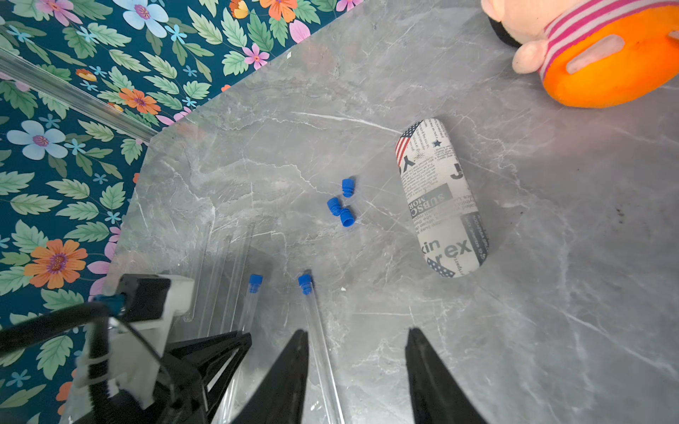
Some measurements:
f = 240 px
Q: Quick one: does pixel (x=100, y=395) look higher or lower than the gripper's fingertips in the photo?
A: Lower.
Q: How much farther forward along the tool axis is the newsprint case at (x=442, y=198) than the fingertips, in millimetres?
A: About 134 millimetres.
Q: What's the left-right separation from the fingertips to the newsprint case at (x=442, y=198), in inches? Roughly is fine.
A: Right: 3 inches.
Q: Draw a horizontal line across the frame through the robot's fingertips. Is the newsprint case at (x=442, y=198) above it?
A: Yes.
